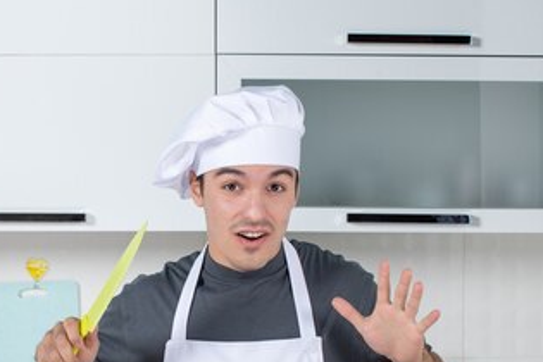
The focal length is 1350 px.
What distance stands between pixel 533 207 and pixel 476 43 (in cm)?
37

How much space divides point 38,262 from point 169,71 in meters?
0.65

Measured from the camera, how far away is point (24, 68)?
9.31 ft

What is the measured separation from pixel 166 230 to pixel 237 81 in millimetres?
345

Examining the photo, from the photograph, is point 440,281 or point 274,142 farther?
point 440,281

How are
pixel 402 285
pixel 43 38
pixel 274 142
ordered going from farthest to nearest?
1. pixel 43 38
2. pixel 274 142
3. pixel 402 285

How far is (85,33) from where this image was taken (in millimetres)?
2847

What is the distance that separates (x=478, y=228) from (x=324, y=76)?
0.46 m

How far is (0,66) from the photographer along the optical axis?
9.30ft

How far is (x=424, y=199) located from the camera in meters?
2.93

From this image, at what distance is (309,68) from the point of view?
2866 mm

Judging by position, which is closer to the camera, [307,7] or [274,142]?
[274,142]

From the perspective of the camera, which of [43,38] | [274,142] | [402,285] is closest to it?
[402,285]

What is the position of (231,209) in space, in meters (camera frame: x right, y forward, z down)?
(-0.07, 2.30, 0.05)

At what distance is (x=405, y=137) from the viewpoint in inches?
116

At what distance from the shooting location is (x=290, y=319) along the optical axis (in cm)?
243

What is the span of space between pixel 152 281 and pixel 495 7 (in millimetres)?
979

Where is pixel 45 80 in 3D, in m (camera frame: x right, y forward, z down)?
(-0.48, 2.84, -0.21)

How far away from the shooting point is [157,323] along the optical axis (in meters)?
2.45

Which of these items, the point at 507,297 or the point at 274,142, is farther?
the point at 507,297

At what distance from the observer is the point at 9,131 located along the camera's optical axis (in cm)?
283

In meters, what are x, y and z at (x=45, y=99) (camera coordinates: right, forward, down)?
(-0.48, 2.84, -0.17)

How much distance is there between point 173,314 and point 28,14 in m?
0.78
